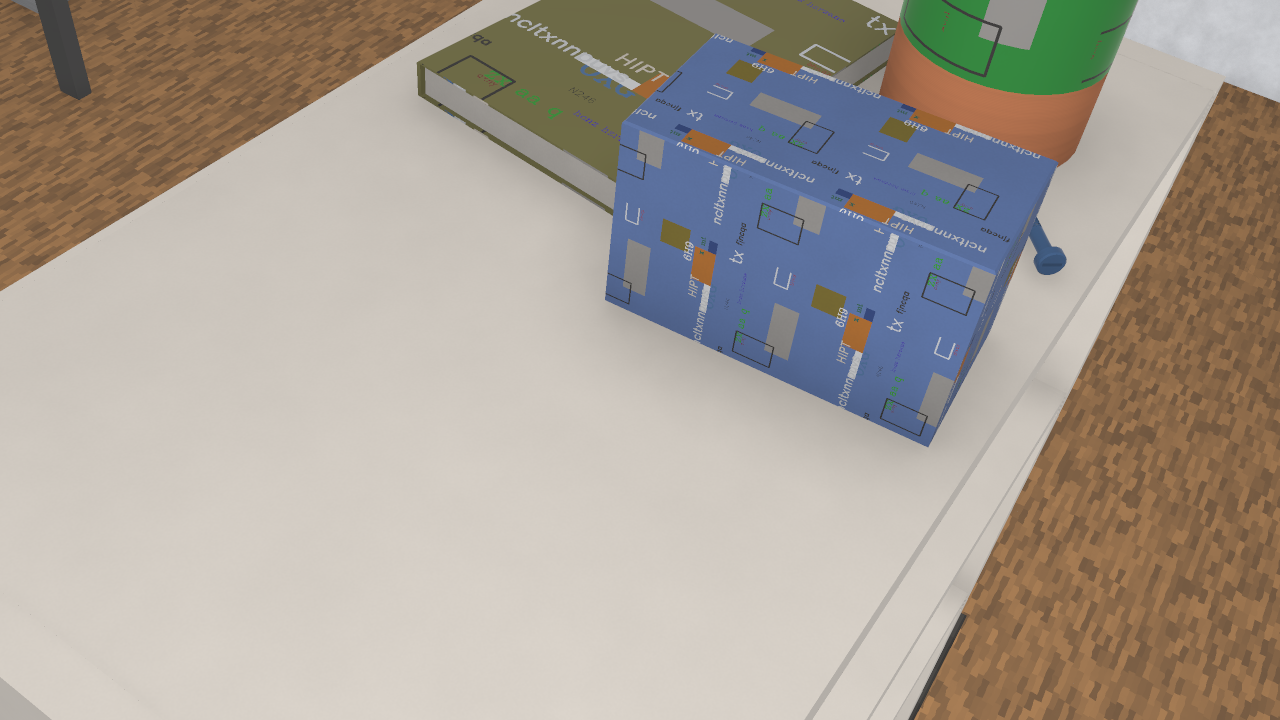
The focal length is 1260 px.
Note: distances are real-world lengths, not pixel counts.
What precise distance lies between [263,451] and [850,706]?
311mm

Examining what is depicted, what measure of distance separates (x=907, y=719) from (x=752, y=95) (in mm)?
734

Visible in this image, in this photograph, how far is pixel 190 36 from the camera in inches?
113.26

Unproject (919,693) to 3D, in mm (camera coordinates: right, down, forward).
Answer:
(215, 257, 972)

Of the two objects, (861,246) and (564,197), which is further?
(564,197)

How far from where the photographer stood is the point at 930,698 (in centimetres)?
185.9

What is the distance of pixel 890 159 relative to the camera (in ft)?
1.27

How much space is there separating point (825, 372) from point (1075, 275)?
129 mm

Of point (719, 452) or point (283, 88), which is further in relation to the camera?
point (283, 88)

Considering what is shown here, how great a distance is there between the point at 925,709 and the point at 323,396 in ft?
5.29

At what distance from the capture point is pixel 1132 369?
2.39m

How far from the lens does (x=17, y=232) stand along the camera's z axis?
2.38 m

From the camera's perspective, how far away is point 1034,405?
71.8 centimetres

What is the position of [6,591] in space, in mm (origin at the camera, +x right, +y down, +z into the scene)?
(-173, 63, 344)

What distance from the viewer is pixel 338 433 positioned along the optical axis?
39.3 cm

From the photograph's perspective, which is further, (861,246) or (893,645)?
(893,645)

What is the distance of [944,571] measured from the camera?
24.84 inches

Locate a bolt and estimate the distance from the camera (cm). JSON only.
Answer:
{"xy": [1046, 252], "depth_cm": 47.0}
